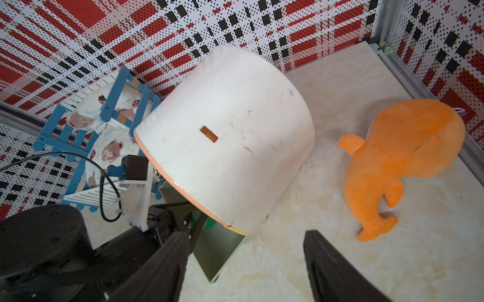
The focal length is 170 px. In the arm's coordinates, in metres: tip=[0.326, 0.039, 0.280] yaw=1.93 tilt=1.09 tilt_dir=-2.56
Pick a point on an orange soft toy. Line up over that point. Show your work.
Orange soft toy: at (403, 161)
Where the gripper would land: (300, 261)
Error right in the picture ≈ 0.176 m
Error up in the picture ≈ 0.116 m
Picture right, in the arm's axes = (cos(yaw), sin(yaw)) = (cos(1.93), sin(1.93)) = (-0.352, 0.936)
Picture up, in the arm's axes = (-sin(yaw), cos(yaw)) = (-0.936, -0.352)
Move = error right · picture right + error up · picture up = 0.176 · (-0.352, 0.936) + 0.116 · (-0.936, -0.352) = (-0.171, 0.124) m
Target = tip + move = (0.326, 0.039) + (-0.171, 0.124) = (0.155, 0.163) m
Length of the move = √((-0.171)² + 0.124²) = 0.211 m
Lined up before the move (within 0.02 m)? 0.211 ≥ 0.02, so no
